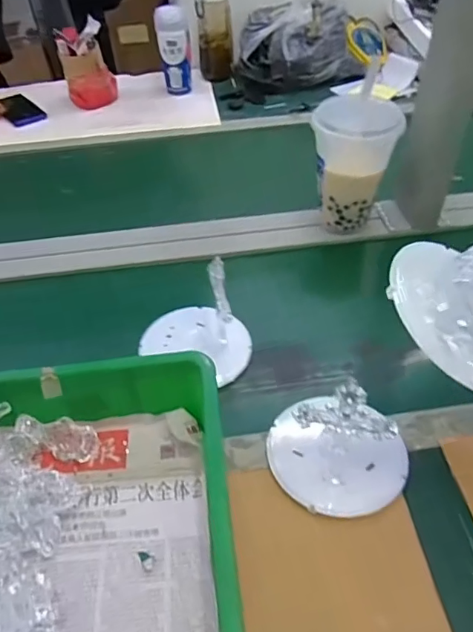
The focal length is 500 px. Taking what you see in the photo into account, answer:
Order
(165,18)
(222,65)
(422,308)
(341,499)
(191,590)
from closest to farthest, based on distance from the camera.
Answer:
(422,308) < (191,590) < (341,499) < (165,18) < (222,65)

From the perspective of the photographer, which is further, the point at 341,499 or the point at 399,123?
the point at 399,123

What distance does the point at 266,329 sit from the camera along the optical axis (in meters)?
0.992

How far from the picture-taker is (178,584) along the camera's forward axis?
41.1 centimetres

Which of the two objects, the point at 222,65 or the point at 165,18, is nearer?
the point at 165,18

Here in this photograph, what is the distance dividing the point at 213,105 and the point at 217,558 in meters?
0.952

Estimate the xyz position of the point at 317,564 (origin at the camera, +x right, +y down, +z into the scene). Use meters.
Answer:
(0.068, 0.208, 0.422)

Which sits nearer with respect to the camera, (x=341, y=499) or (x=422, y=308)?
(x=422, y=308)

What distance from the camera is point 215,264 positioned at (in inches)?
20.67

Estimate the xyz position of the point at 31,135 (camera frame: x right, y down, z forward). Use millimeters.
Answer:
(-418, -366, 1021)

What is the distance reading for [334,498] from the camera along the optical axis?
462 millimetres

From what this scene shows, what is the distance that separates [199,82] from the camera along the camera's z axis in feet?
3.734

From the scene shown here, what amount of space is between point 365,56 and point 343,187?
2.074 ft

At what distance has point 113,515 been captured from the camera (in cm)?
45.4

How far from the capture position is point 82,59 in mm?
1002

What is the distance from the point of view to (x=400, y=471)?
0.473 m

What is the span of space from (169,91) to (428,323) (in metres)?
0.951

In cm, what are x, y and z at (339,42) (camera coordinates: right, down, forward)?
(22.3, -59.2, 110.5)

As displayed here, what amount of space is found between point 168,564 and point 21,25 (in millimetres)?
1624

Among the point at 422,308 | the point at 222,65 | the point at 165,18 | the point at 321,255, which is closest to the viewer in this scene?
the point at 422,308

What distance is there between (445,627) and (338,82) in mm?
1081

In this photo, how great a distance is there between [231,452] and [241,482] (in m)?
0.035

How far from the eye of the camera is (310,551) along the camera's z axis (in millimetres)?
429
